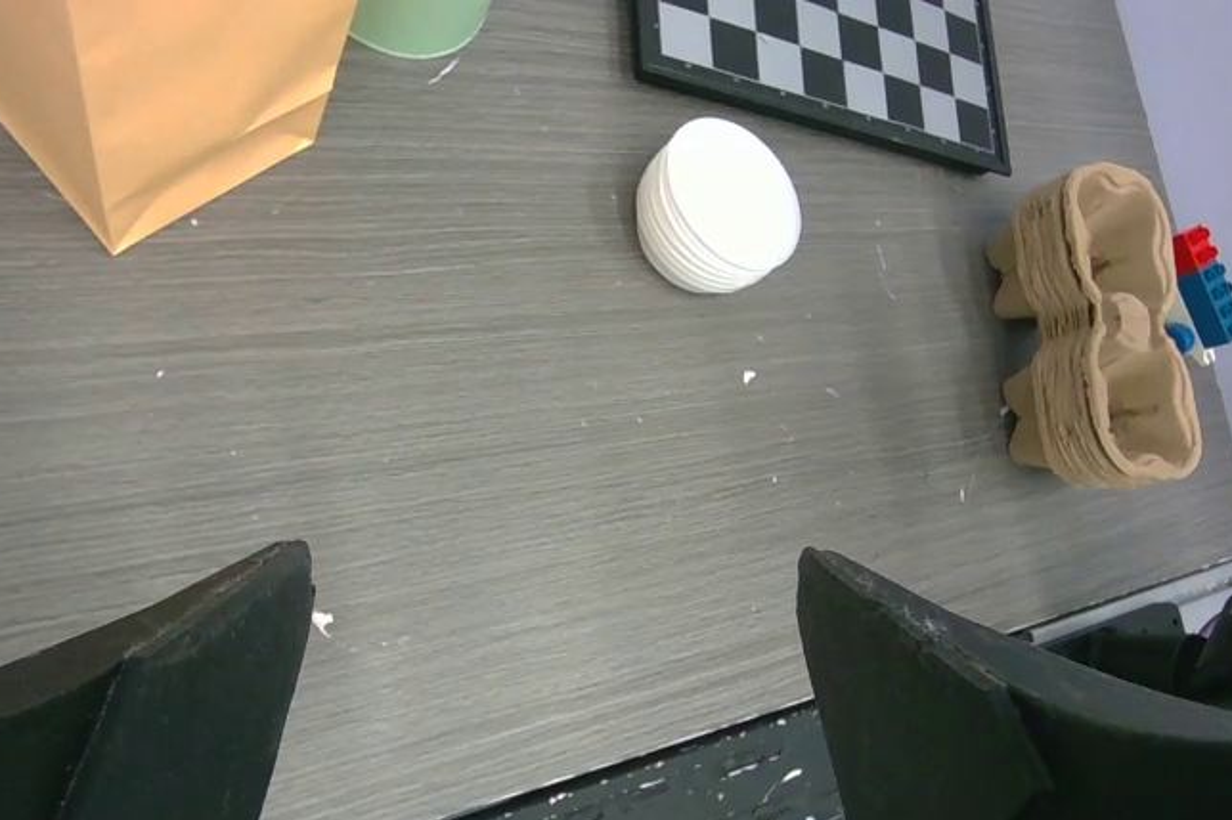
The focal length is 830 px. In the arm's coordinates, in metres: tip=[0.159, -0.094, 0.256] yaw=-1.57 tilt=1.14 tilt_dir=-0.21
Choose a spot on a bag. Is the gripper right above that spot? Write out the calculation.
Bag: at (157, 96)
Going straight down, the gripper lands at: (322, 614)
Gap right in the image ≈ -0.083 m
Gap up in the image ≈ 0.163 m
Image right, in the arm's axes = (cos(yaw), sin(yaw)) = (cos(-1.57), sin(-1.57)) = (0.001, -1.000)
Image up, in the arm's axes = (-sin(yaw), cos(yaw)) = (1.000, 0.001)
Move = gap right × image right + gap up × image up = -0.083 × (0.001, -1.000) + 0.163 × (1.000, 0.001) = (0.163, 0.083) m
Goal = tip + move = (0.159, -0.094) + (0.163, 0.083) = (0.322, -0.011) m
Length of the move = √(0.163² + 0.083²) = 0.183 m
Lined up (within 0.02 m)? 0.183 ≥ 0.02, so no
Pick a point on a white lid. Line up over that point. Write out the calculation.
White lid: at (726, 176)
Going straight down, the gripper lands at: (322, 614)
Gap right in the image ≈ 0.190 m
Gap up in the image ≈ 0.239 m
Image right, in the arm's axes = (cos(yaw), sin(yaw)) = (cos(-1.57), sin(-1.57)) = (0.001, -1.000)
Image up, in the arm's axes = (-sin(yaw), cos(yaw)) = (1.000, 0.001)
Move = gap right × image right + gap up × image up = 0.190 × (0.001, -1.000) + 0.239 × (1.000, 0.001) = (0.239, -0.190) m
Goal = tip + move = (0.159, -0.094) + (0.239, -0.190) = (0.398, -0.284) m
Length of the move = √(0.239² + (-0.190)²) = 0.305 m
Lined up before moving (within 0.02 m)? 0.305 ≥ 0.02, so no
